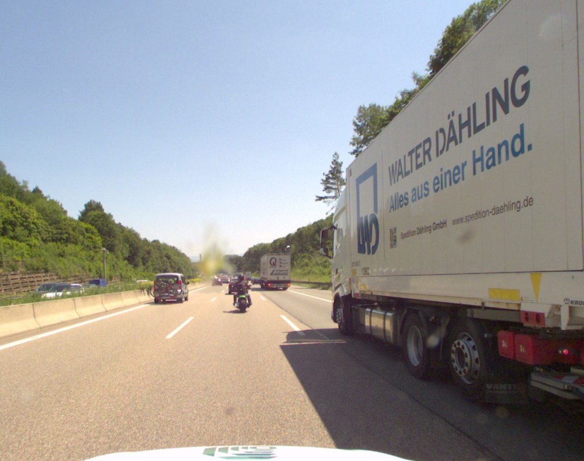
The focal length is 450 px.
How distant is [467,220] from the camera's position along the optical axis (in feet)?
17.4

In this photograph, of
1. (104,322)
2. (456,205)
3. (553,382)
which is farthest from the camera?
(104,322)

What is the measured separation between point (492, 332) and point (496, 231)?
1052 millimetres

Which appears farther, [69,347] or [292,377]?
[69,347]

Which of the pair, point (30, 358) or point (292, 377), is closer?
point (292, 377)

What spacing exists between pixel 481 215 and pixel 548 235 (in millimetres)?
1062

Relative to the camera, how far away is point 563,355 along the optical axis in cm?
388

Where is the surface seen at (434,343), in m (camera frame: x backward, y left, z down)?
(-6.48, -1.90, 1.57)

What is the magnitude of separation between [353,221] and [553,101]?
6.51 metres

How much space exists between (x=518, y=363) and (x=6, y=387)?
624cm

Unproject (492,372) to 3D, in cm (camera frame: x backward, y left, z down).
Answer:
(-494, -204, 148)

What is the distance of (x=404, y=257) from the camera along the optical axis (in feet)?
23.6

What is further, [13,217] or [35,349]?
[13,217]

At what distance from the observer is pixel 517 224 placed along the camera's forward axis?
4.42 metres

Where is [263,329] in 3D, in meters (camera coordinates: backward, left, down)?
(-12.57, 0.88, 2.78)

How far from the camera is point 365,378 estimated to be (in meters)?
6.53

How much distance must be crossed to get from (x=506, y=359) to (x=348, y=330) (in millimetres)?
6496

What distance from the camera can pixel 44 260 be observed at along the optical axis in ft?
212

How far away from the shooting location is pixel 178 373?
667 cm

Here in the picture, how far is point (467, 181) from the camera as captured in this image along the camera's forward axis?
5316 millimetres

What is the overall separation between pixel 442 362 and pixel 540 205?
2.69 m

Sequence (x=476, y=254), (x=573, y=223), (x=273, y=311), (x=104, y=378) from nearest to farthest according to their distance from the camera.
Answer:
1. (x=573, y=223)
2. (x=476, y=254)
3. (x=104, y=378)
4. (x=273, y=311)

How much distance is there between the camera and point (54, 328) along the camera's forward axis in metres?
12.6
